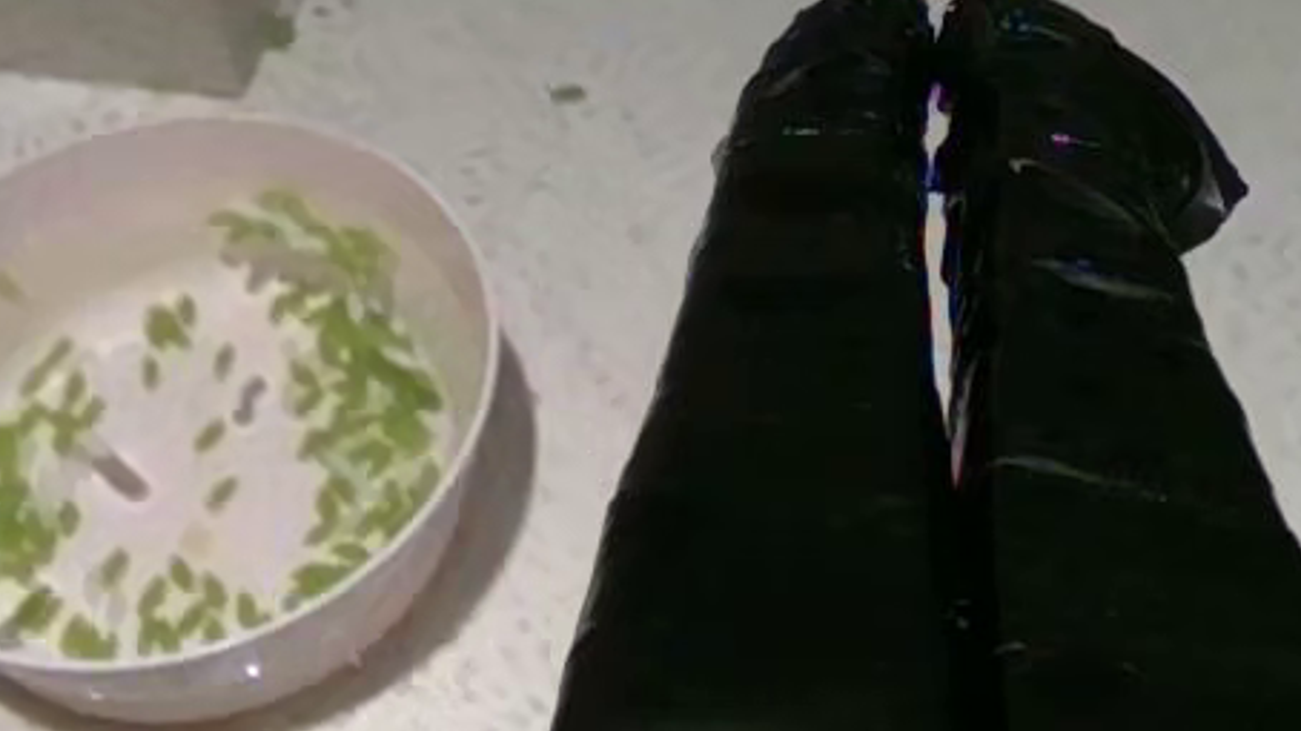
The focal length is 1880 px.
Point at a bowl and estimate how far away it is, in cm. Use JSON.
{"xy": [167, 362], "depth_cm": 37.2}
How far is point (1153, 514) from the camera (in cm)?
8.8
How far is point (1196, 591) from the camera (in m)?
0.08
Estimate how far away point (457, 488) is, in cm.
33.6
